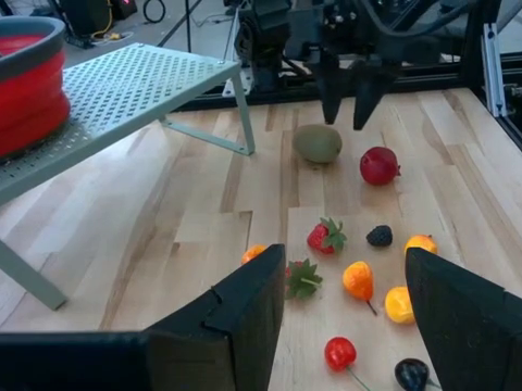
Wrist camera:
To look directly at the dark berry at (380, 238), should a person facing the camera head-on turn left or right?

left

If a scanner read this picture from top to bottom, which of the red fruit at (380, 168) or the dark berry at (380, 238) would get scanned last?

the dark berry

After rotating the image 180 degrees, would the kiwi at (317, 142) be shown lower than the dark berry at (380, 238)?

yes

